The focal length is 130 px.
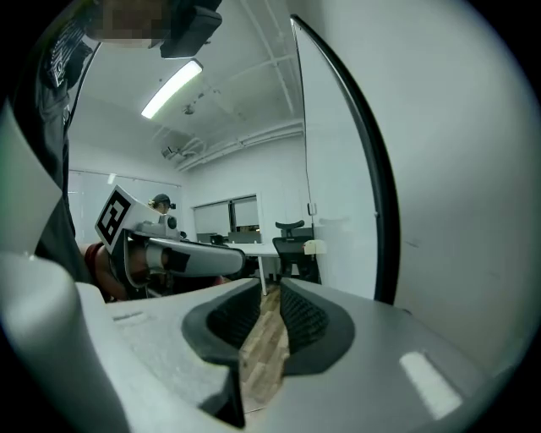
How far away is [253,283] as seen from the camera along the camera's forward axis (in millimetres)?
92

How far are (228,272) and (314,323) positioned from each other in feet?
0.342

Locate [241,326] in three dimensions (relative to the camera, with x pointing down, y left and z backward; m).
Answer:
(0.077, 0.021, -0.071)

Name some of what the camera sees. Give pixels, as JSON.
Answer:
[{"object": "wooden floor", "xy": [264, 356]}]

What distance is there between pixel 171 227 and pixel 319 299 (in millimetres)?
199

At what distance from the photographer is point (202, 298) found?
6.4 centimetres

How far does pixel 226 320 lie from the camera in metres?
0.062

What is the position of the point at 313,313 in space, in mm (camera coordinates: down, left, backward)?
(59, -25, -64)

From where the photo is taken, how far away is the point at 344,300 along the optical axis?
0.063 metres

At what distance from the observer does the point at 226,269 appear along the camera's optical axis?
13.4 centimetres

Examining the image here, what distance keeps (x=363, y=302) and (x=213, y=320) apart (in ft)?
0.278

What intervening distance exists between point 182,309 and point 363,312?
0.095m

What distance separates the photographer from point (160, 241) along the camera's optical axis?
11.0 centimetres

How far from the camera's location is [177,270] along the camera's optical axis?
4.50 inches

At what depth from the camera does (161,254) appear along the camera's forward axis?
4.29 inches
